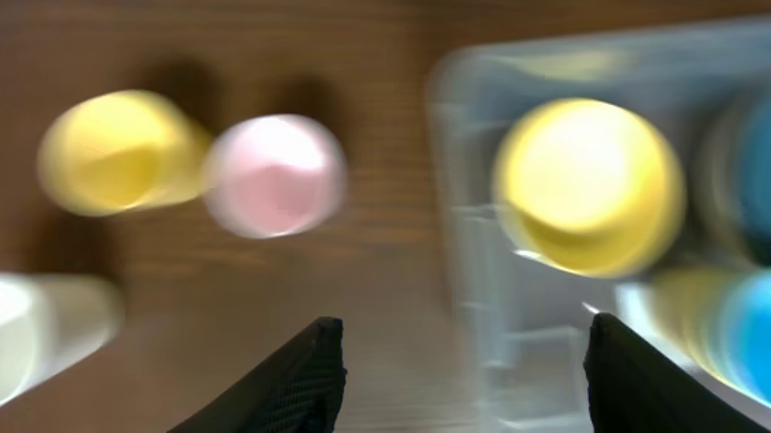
Keeping the gripper fixed, to line up with it the pink cup at (274, 164) would have to be pushed in this view to the right.
Left/right direction to push the yellow cup at (123, 146) to the pink cup at (274, 164): right.
